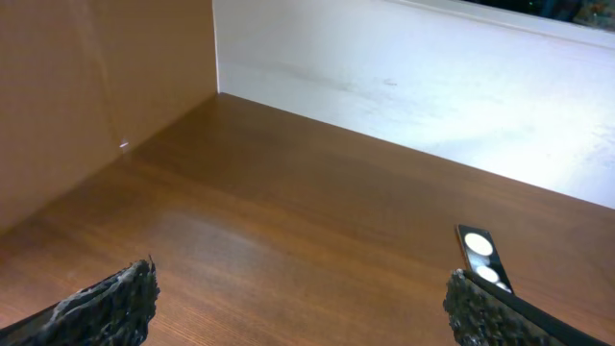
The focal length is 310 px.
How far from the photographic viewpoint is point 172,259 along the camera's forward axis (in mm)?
508

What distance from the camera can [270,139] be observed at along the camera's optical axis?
839mm

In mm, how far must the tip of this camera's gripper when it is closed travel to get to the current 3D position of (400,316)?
466

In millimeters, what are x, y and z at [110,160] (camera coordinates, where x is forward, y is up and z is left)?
(661, 27, 424)

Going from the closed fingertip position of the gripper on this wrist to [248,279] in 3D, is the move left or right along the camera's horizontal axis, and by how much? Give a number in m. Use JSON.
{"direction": "left", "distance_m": 0.096}

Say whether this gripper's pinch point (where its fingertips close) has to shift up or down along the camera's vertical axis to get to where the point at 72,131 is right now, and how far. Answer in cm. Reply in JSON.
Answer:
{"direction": "up", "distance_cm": 11.1}

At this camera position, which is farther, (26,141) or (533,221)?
(533,221)

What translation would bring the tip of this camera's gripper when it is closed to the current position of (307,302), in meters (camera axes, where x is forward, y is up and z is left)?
(0.393, -0.168, 0.000)

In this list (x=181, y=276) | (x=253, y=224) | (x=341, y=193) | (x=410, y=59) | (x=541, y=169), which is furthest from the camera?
(x=541, y=169)

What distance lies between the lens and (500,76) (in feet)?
2.463

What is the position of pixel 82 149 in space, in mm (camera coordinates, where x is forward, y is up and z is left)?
(590, 46, 432)

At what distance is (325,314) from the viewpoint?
1.566 ft

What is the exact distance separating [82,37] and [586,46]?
1.006m

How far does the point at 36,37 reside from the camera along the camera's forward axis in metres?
0.469

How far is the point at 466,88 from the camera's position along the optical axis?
2.591ft

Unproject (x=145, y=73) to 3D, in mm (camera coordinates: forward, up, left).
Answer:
(694, 225, 365)

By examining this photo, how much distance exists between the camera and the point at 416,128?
0.887 m

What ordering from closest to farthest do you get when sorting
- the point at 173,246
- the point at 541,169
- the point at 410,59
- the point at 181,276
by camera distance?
the point at 181,276 < the point at 173,246 < the point at 410,59 < the point at 541,169

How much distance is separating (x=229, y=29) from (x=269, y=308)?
30.23 inches

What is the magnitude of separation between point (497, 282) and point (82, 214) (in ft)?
2.496

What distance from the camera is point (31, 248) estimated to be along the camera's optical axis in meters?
0.482

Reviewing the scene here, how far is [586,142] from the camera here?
77.2 centimetres

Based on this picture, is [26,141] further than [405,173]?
No

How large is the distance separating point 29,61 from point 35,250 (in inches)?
11.43

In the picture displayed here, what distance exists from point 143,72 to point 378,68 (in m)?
0.571

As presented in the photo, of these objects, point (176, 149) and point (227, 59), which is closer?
point (176, 149)

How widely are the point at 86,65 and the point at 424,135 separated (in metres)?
0.808
